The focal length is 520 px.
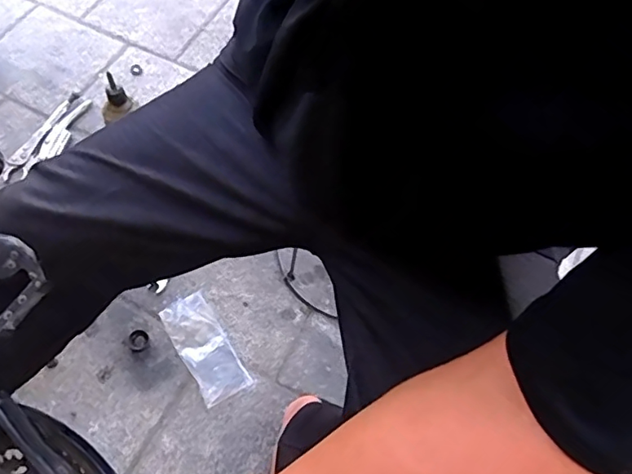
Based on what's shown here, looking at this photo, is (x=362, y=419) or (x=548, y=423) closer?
(x=548, y=423)

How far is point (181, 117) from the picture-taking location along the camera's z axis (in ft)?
1.763

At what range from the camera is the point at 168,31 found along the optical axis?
114.9 centimetres

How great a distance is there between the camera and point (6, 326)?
484 mm

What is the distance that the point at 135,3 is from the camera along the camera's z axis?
45.98 inches

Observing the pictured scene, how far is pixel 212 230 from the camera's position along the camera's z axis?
51.2 centimetres

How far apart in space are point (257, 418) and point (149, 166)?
452 millimetres

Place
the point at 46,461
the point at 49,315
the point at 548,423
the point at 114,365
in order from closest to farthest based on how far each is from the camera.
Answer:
the point at 548,423 → the point at 46,461 → the point at 49,315 → the point at 114,365

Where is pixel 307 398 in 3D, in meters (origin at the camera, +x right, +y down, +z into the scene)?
(-0.012, 0.232, 0.751)

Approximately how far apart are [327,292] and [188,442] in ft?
1.060

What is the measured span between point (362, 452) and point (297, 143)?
0.738 feet

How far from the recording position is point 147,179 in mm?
510

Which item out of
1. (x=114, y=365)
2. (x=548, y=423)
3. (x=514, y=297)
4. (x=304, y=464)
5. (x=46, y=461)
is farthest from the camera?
(x=114, y=365)

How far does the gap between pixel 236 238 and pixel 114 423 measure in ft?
1.442

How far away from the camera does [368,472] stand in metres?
0.285

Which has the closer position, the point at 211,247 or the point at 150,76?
the point at 211,247

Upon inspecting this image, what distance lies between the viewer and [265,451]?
77.7 cm

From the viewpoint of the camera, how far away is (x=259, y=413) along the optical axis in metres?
0.797

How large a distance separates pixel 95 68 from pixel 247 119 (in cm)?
74.0

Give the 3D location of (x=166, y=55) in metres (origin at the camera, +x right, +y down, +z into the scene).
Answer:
(-0.322, -0.390, 1.120)

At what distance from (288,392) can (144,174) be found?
0.448m

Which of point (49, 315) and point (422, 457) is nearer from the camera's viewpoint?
point (422, 457)

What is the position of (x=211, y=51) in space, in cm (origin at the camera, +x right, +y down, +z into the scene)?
(-22.6, -39.9, 112.5)
